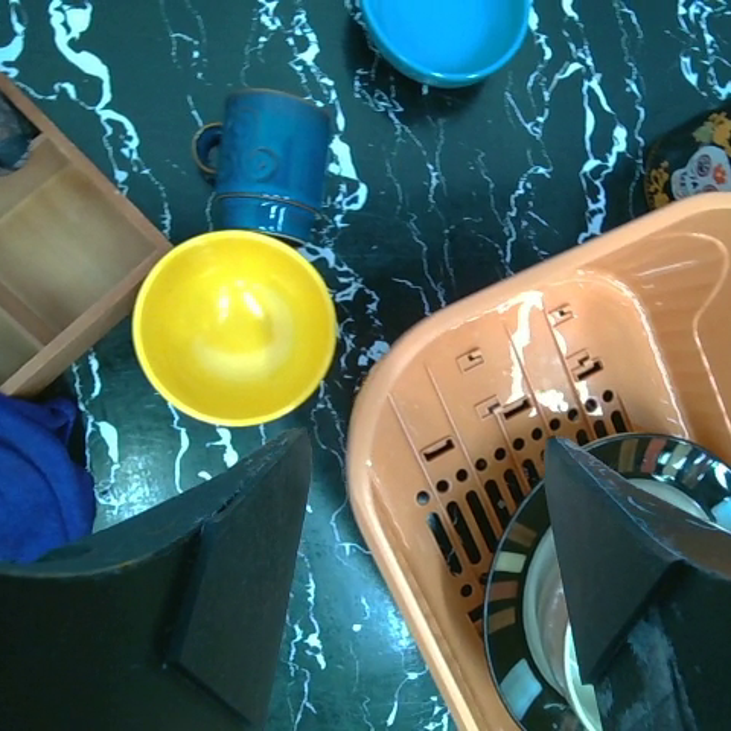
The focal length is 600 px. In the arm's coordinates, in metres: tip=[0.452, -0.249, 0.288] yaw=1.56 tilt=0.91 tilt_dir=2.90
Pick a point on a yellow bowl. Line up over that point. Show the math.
Yellow bowl: pixel (235, 325)
Going straight down, the gripper lands at: (361, 417)
Error right in the image ≈ -0.056 m
Error up in the image ≈ 0.047 m
Image right, in the arm's axes = (cos(yaw), sin(yaw)) = (cos(1.56), sin(1.56)) = (0.011, 1.000)
Image up, in the arm's axes = (-sin(yaw), cos(yaw)) = (-1.000, 0.011)
Move = error right * image right + error up * image up = -0.056 * (0.011, 1.000) + 0.047 * (-1.000, 0.011) = (-0.048, -0.055) m
Target = tip + move = (0.452, -0.249) + (-0.048, -0.055) = (0.404, -0.304) m
Distance to move = sqrt((-0.048)^2 + (-0.055)^2) = 0.073 m
Lined up before moving (within 0.02 m)? 0.073 >= 0.02, so no
